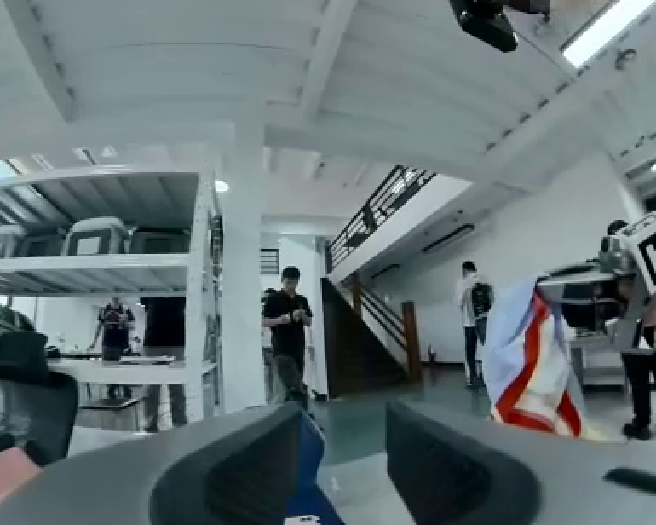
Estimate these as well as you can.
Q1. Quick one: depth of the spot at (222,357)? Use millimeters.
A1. 1241 mm.

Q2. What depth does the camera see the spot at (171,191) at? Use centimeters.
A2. 119.4 cm.

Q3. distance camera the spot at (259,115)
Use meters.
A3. 1.819 m.

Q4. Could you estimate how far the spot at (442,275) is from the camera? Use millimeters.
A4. 4870 mm.

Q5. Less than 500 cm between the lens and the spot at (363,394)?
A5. Yes.

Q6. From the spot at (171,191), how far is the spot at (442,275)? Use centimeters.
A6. 485.0 cm.

